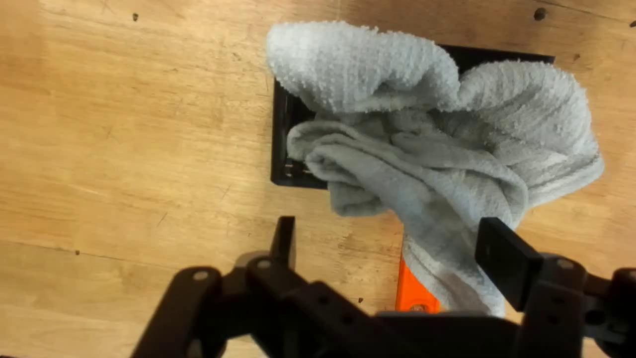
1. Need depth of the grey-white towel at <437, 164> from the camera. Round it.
It's 7 inches away.
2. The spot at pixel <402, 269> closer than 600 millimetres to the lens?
yes
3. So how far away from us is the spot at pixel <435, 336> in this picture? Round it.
It's roughly 3 inches from the lens.
